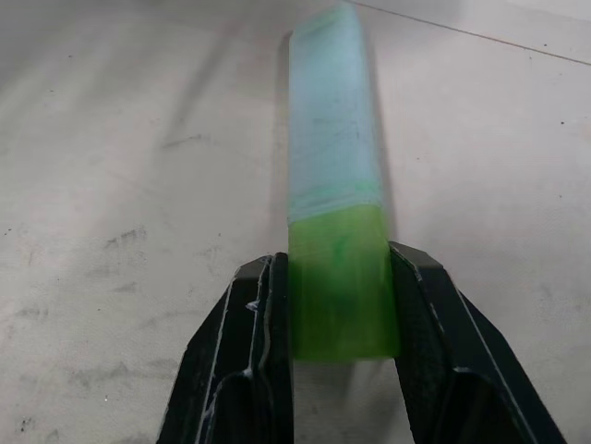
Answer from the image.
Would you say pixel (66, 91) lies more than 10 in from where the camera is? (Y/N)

N.

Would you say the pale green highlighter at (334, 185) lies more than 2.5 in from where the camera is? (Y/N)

Y.

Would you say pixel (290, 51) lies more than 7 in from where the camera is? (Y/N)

N.

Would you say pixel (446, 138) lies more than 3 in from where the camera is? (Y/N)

Y.

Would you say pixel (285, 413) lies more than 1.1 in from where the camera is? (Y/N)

Y.

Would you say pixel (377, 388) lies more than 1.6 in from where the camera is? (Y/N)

Y.

